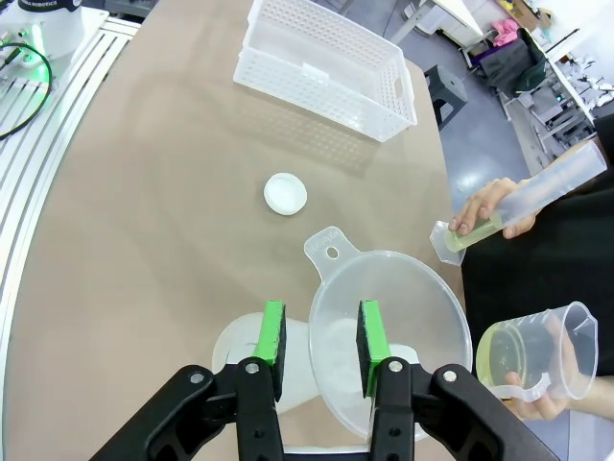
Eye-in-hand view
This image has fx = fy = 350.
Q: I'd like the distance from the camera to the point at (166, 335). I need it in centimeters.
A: Around 30.3 cm
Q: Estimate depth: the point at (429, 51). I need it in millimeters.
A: Around 3062 mm
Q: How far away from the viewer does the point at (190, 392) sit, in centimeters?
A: Around 8.7 cm
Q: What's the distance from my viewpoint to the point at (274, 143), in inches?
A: Around 17.9 in
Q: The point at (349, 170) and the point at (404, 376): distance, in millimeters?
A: Around 428 mm
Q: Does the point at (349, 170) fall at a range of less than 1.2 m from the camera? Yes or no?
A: Yes
